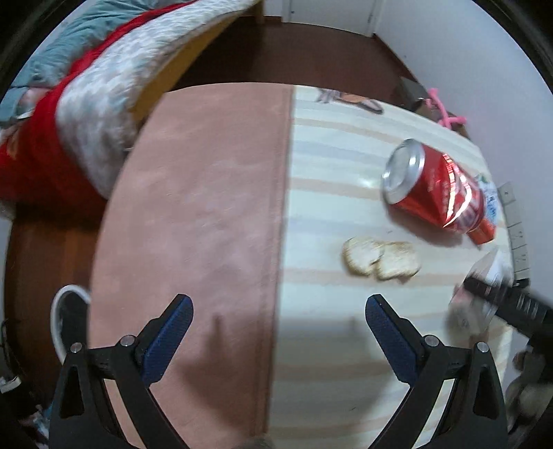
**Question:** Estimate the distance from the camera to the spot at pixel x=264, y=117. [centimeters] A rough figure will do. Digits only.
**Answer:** 22

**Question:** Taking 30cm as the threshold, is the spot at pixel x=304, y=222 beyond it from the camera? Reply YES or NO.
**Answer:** NO

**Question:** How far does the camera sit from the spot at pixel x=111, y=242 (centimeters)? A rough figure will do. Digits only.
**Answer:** 16

